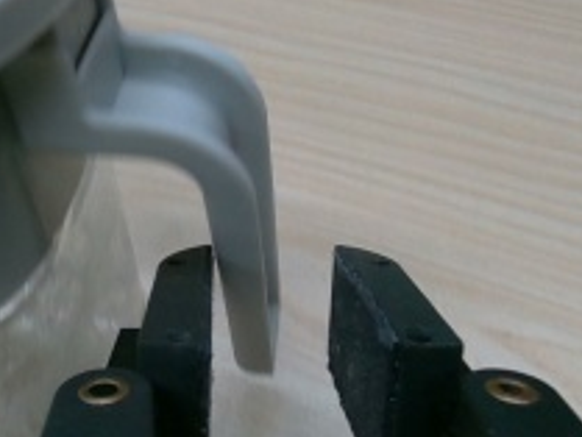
From the viewpoint of this photo, point (516, 15) is 0.281 m away.
Looking at point (190, 346) and point (536, 360), what sits nearer the lens is point (190, 346).
In camera coordinates, point (552, 87) has a depth of 0.246 m.
The distance between the camera and point (246, 226) comes out to 0.097 m.
Point (268, 79) lies at roughly 0.244 m from the camera.
distance from point (246, 226) to point (190, 346) is roughly 0.028 m
In camera coordinates, point (544, 335) has a depth of 0.171 m.
The actual distance between point (552, 87) and point (544, 335) is close to 0.115 m.
